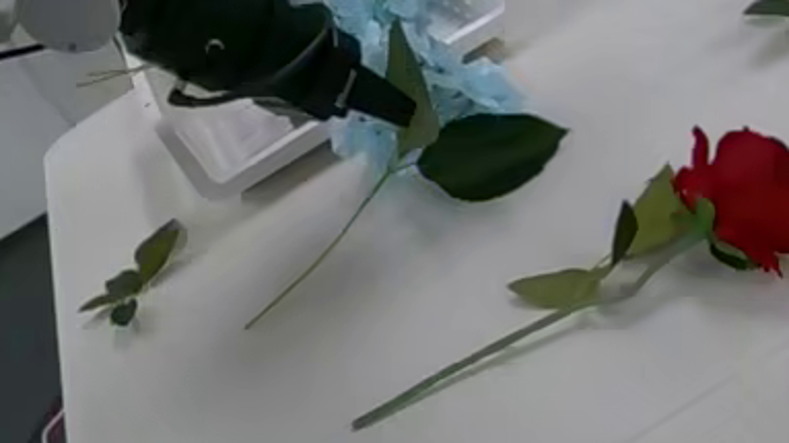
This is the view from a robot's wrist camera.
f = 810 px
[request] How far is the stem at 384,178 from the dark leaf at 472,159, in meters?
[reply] 0.092 meters
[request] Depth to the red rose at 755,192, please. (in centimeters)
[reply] 44.2 centimeters
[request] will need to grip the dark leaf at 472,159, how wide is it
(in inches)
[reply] 2.6 inches
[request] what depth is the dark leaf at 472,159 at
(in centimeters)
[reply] 64.1 centimeters
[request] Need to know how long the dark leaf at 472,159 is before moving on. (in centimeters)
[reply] 10.2 centimeters
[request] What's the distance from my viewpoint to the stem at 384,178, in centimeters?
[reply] 70.7 centimeters
